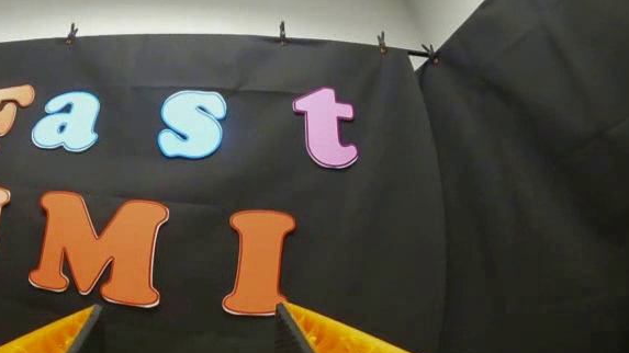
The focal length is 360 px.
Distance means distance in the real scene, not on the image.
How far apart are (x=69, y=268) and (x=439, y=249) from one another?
0.911 m

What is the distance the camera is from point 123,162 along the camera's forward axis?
28.09 inches

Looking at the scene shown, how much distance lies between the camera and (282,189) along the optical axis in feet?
2.640

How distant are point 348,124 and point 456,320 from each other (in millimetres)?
670

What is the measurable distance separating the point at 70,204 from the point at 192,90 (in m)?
0.442

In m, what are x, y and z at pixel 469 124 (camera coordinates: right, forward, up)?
(0.459, 0.937, 0.152)

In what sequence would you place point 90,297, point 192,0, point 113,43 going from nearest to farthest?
point 90,297 → point 113,43 → point 192,0

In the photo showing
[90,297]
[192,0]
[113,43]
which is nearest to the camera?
[90,297]

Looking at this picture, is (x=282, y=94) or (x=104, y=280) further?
(x=282, y=94)

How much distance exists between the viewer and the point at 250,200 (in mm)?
773

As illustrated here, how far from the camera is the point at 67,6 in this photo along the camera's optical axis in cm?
135.4

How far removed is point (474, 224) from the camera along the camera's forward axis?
34.15 inches

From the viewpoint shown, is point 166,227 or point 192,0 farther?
point 192,0

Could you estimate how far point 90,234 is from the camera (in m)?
0.640

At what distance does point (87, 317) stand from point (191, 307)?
63.6cm

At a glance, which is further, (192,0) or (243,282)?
(192,0)

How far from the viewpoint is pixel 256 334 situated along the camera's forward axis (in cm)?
70.8

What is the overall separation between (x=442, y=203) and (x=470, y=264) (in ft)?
0.692

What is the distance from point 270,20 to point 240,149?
1282mm

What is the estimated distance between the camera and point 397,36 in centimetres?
200.3

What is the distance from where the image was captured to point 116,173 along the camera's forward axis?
27.53 inches

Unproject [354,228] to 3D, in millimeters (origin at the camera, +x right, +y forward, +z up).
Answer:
(99, 834, -138)

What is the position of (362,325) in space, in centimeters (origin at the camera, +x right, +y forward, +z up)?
(14.4, 78.3, -39.7)
